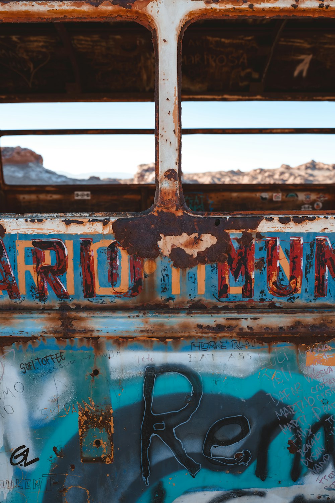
What does the letter m at <236, 269> measure across? Report lengths in metres. Roughly is fine. Tell me briefly.
In reality, the letter m at <236, 269> is 0.10 m wide.

Does the red painted letter at <49, 269> fit in 0.06 m of space side to side?
No.

what depth is the letter m at <236, 269> at
Report lengths in metres. Roughly is fine. Answer in a sentence.
From where the picture was taken, the letter m at <236, 269> is about 0.97 m away.

distance from camera to the graffiti lettering at <169, 418>? Report lengths in metres. Roughly is fine. Answer in a sentence.
Relative to the camera, the graffiti lettering at <169, 418> sits at a depth of 1.00 m.

What's the end-to-end length of the letter m at <236, 269>? Report lengths in metres. Roughly is fine. Answer in a sentence.
Based on the photo, the length of the letter m at <236, 269> is estimated at 0.17 m.

